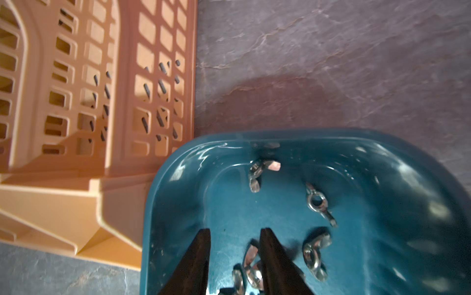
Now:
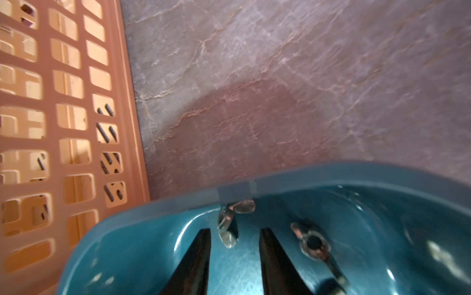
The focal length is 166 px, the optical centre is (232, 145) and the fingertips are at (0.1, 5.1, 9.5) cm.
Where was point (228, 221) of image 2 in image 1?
[259, 172]
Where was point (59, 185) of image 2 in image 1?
[154, 110]
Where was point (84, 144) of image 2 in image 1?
[167, 87]
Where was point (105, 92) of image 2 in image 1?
[181, 52]
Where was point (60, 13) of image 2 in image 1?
out of view
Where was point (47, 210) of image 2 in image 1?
[147, 123]
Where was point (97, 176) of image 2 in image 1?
[171, 114]
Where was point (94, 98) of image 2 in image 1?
[176, 55]
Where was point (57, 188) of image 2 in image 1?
[154, 112]
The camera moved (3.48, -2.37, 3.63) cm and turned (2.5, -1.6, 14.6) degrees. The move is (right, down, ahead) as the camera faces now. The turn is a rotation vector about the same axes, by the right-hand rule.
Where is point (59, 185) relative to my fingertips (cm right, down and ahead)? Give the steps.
Match in image 1: (154, 110)
Lens distortion: small
Without the rotation = (154, 110) rotated by (-2.5, 1.6, -14.6) degrees = (155, 138)
Disparity in x = 155 - 59 = 96 px
Pixels from centre = 155 - 232 = -77 px
Depth = (focal length * move right - pixels from centre * move ahead) / disparity = (166 * 3.48 - (-77) * 3.63) / 96 = (577.68 - (-279.51)) / 96 = 857.19 / 96 = 8.9 cm
Right of the camera = (x - centre x) * depth / focal length = (59 - 232) * 8.9 / 166 = -9.3 cm
Down from the camera = (y - centre y) * depth / focal length = (185 - 145) * 8.9 / 166 = 2.1 cm
Offset = (right, down, depth) - fingertips = (-9.3, 2.1, 8.9) - (0.1, 5.1, 9.5) = (-9.4, -3.0, -0.6) cm
Between the fingers? no
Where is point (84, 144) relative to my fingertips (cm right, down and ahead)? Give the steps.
Match in image 1: (167, 87)
Lens distortion: small
Without the rotation = (167, 87) rotated by (-2.5, 1.6, -14.6) degrees = (162, 113)
Disparity in x = 162 - 84 = 78 px
Pixels from centre = 162 - 232 = -70 px
Depth = (focal length * move right - pixels from centre * move ahead) / disparity = (166 * 3.48 - (-70) * 3.63) / 78 = (577.68 - (-254.1)) / 78 = 831.78 / 78 = 10.7 cm
Right of the camera = (x - centre x) * depth / focal length = (84 - 232) * 10.7 / 166 = -9.5 cm
Down from the camera = (y - centre y) * depth / focal length = (144 - 145) * 10.7 / 166 = -0.1 cm
Offset = (right, down, depth) - fingertips = (-9.5, -0.1, 10.7) - (0.1, 5.1, 9.5) = (-9.6, -5.2, 1.2) cm
Between the fingers? no
